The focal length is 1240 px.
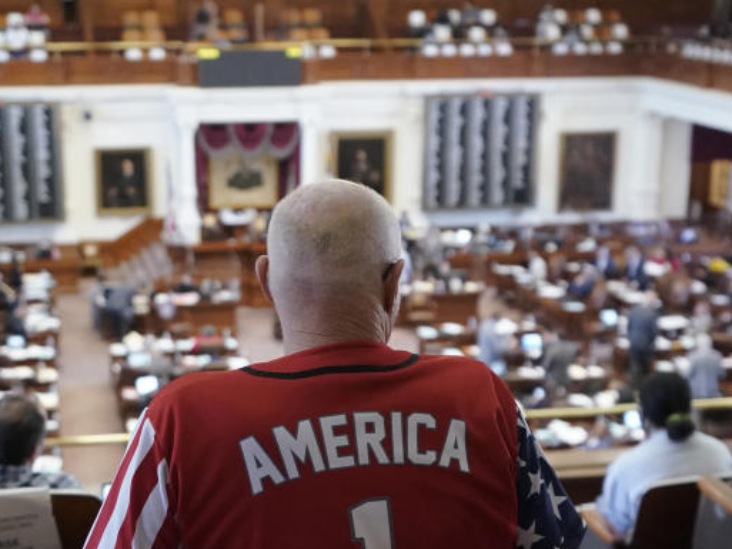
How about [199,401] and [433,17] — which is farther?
[433,17]

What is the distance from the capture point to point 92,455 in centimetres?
1333

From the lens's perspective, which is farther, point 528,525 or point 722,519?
point 722,519

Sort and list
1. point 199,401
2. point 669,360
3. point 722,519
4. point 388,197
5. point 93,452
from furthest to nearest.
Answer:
point 388,197 → point 669,360 → point 93,452 → point 722,519 → point 199,401

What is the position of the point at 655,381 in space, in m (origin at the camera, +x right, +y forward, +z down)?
(1.32, 5.76, 0.49)

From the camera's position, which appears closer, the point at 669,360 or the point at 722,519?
the point at 722,519

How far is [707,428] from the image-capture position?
43.6ft

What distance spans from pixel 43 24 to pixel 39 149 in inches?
102

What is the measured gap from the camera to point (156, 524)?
2.12m

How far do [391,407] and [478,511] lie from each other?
0.25 m

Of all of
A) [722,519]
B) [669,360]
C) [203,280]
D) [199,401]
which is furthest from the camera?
[203,280]

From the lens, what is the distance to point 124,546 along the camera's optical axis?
2127 mm

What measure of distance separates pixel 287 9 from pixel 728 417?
51.1 ft

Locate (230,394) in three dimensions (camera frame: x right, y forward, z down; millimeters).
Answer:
(-235, 2132, 208)

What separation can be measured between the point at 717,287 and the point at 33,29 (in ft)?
44.7

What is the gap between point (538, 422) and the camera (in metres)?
12.8

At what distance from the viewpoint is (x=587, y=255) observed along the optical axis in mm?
22073

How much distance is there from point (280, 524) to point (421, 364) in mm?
396

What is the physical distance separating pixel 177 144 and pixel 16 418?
1866 centimetres

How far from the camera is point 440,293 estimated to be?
60.2 ft

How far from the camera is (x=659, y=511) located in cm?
519

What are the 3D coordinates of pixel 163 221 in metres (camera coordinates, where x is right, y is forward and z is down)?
(-3.92, 23.81, -1.02)

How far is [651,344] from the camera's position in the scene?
15.9 meters
